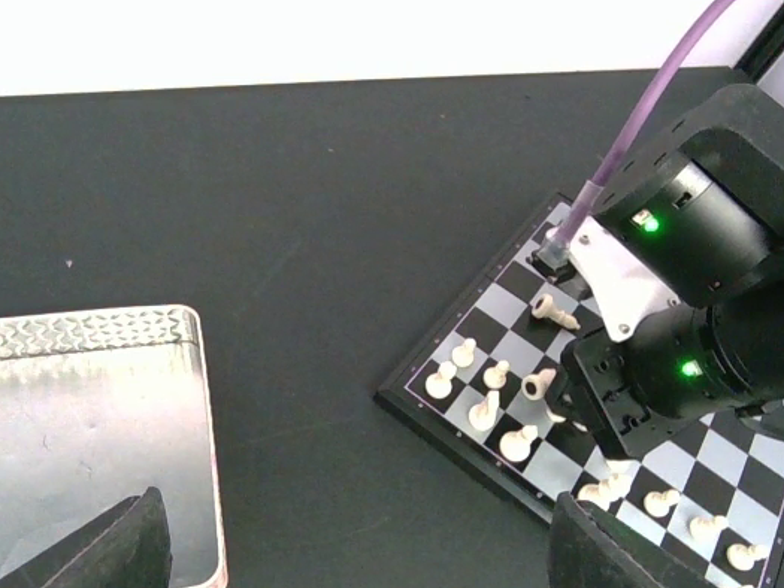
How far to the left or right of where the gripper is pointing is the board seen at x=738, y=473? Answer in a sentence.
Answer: The left/right displacement of the board relative to the tool tip is 0.262 metres right.
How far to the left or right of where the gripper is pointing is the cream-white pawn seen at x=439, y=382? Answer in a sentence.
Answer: The left/right displacement of the cream-white pawn seen at x=439, y=382 relative to the tool tip is 0.051 metres right.
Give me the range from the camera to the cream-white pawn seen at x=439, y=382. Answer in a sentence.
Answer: From where the picture was taken, the cream-white pawn seen at x=439, y=382 is about 0.401 metres away.
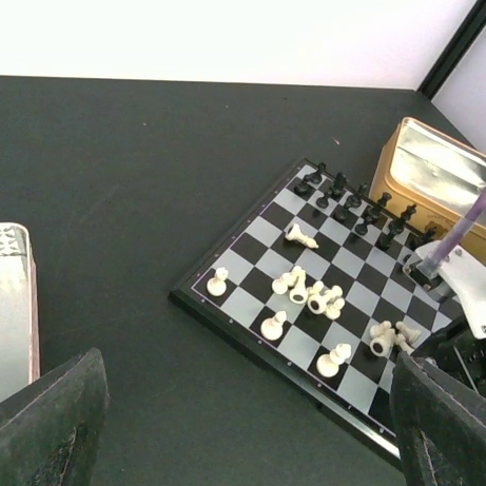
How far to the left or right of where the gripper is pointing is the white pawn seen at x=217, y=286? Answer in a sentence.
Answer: The left/right displacement of the white pawn seen at x=217, y=286 relative to the tool tip is 0.033 metres left.
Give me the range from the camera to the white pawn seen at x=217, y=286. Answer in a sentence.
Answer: From where the picture was taken, the white pawn seen at x=217, y=286 is about 0.384 metres away.
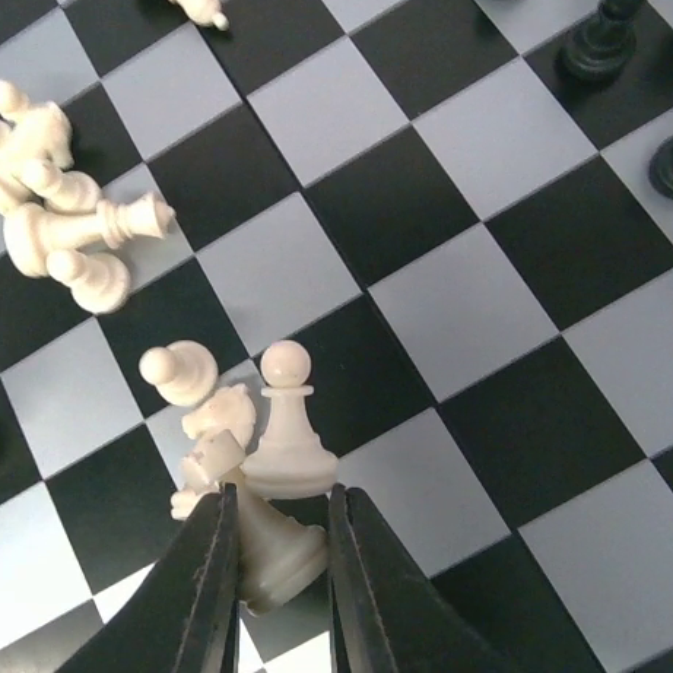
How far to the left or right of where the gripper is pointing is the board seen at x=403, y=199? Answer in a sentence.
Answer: The left/right displacement of the board relative to the tool tip is 0.030 metres right.
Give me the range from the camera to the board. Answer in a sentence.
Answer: From where the picture was taken, the board is about 0.141 metres away.
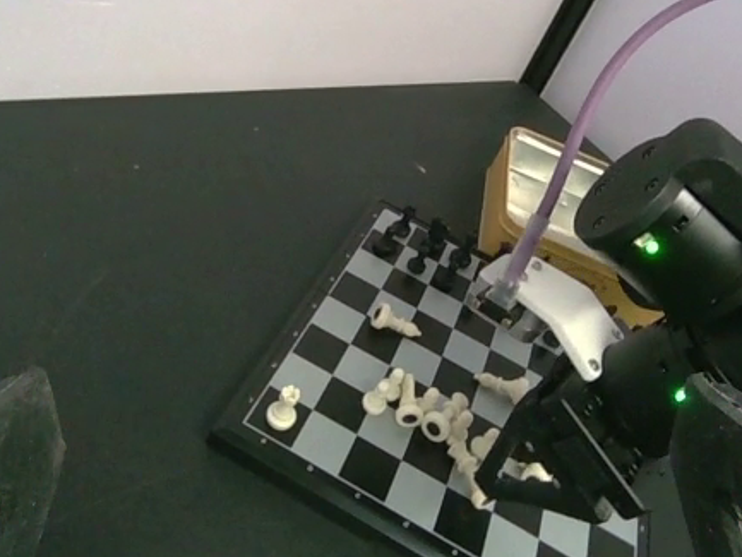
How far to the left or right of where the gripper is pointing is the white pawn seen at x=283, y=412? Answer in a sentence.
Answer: The left/right displacement of the white pawn seen at x=283, y=412 relative to the tool tip is 0.053 metres left.
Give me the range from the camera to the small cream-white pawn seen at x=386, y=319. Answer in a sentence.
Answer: From where the picture was taken, the small cream-white pawn seen at x=386, y=319 is about 0.482 metres away.
